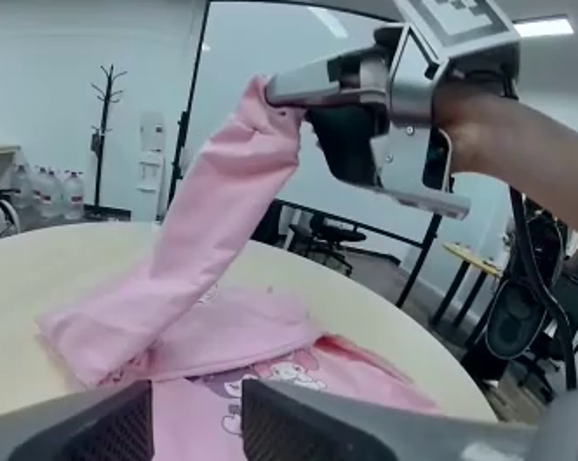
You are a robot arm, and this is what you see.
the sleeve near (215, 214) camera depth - 0.24 m
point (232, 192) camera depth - 0.24 m
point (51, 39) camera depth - 1.81 m
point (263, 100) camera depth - 0.24 m
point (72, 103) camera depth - 2.11 m
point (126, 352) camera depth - 0.19 m
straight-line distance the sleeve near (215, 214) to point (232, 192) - 0.03 m
